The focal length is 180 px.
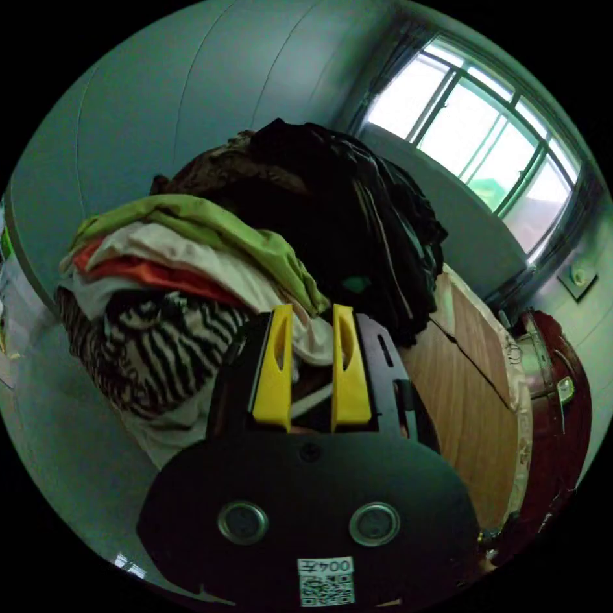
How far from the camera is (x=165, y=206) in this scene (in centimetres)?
19.6

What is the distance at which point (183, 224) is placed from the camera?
206mm

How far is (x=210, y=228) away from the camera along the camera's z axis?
0.224 meters

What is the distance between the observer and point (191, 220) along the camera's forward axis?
215mm

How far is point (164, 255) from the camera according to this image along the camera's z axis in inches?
6.89

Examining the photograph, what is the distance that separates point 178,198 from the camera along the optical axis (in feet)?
0.683

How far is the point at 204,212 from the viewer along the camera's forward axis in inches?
8.50

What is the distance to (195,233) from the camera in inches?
8.34

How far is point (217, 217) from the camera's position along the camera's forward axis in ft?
0.726
